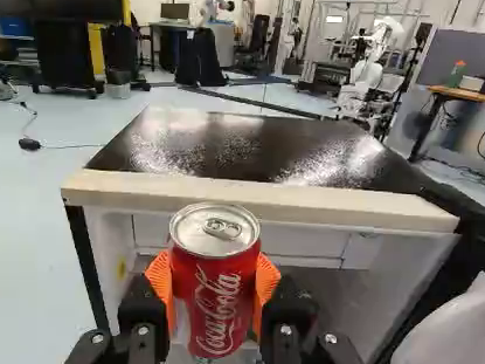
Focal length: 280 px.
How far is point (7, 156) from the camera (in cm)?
219.8
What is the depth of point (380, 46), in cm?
223.8
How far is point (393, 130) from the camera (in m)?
3.250
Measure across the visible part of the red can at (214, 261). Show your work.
Physical span ≈ 11.1 cm
Edges: (214, 204), (214, 358)
Span in pixels = 358 − 204 = 154 px
